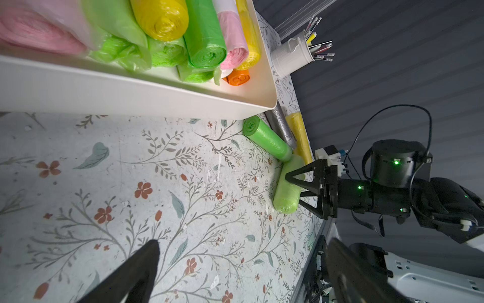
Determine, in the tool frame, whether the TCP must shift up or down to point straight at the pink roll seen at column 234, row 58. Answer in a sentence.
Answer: For pointing at the pink roll seen at column 234, row 58, the required vertical shift in the gripper's frame is up.
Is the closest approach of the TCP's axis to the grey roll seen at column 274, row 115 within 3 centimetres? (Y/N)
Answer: N
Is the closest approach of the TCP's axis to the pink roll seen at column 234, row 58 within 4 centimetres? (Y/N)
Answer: N
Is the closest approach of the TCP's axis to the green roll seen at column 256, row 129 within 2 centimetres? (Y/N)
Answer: N
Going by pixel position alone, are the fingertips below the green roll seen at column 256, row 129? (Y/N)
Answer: Y.
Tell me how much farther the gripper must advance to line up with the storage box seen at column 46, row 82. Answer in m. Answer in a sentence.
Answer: Along the tool axis, the storage box seen at column 46, row 82 sits beyond the tool tip by 0.033 metres.
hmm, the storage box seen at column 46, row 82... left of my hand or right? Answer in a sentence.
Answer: In the photo, the storage box seen at column 46, row 82 is found to the left of the gripper.
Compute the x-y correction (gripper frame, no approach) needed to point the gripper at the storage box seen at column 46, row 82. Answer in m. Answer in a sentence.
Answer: The alignment correction needed for the storage box seen at column 46, row 82 in the gripper's own frame is 0.103 metres left and 0.078 metres up.
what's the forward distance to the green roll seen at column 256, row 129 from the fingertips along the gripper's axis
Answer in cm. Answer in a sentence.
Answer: The green roll seen at column 256, row 129 lies ahead of the gripper tips, along the gripper axis, by 23.4 centimetres.
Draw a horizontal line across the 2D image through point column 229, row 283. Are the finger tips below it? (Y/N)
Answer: N.
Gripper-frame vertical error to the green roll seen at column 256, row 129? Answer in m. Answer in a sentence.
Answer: The up/down offset of the green roll seen at column 256, row 129 from the tool axis, in gripper coordinates, is 0.021 metres down.
